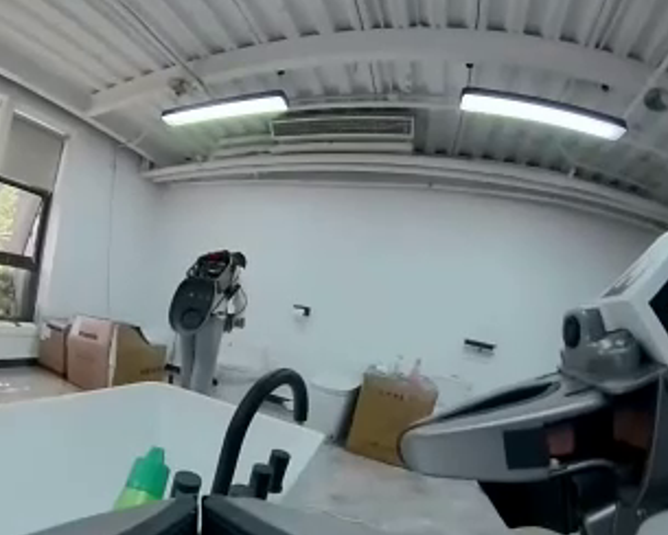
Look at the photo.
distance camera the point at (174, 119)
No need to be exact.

Roughly 104 inches.

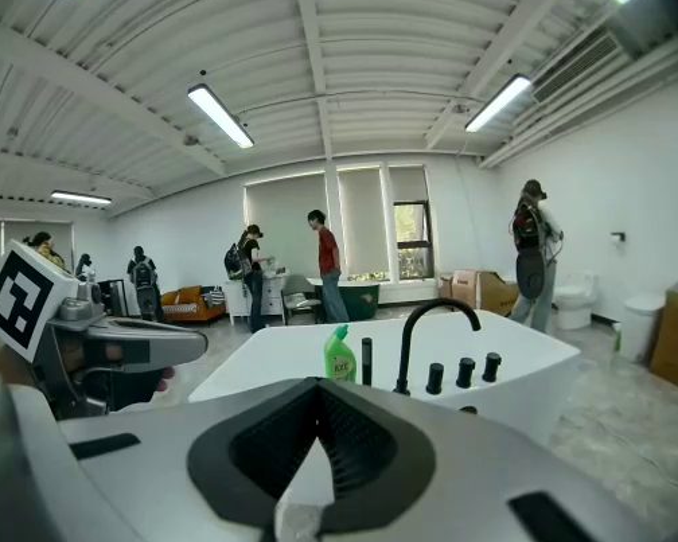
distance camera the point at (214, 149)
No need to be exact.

Roughly 102 inches.

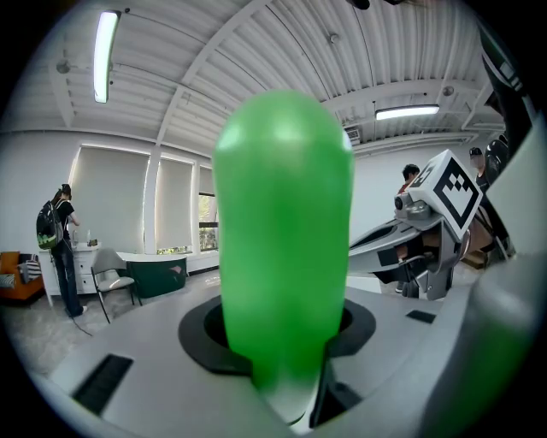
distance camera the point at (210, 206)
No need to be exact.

Roughly 125 inches.

